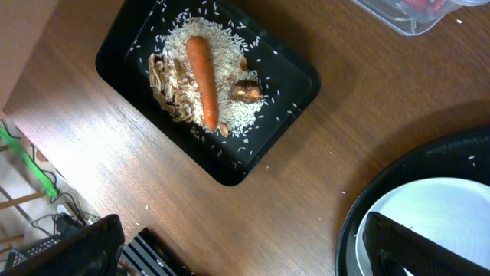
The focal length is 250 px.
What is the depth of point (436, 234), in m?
0.310
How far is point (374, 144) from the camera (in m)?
0.315
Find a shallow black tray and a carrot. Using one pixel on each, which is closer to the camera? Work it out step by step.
Shallow black tray: at (130, 44), depth: about 37.2 cm
Carrot: at (197, 47), depth: about 31.8 cm
Comparison: 31.8 < 37.2
Closer to the camera: carrot
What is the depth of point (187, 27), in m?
0.344
